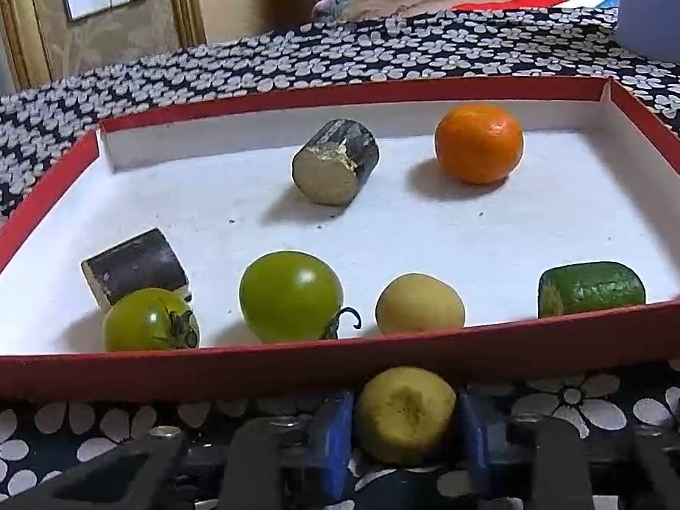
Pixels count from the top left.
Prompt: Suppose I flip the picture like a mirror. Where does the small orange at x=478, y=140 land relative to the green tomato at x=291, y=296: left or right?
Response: Left.

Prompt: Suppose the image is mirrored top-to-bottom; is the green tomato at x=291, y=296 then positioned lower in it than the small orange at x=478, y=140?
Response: No.

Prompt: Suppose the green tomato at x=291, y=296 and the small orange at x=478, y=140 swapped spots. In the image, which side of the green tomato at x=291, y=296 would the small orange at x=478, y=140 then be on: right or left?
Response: Left.

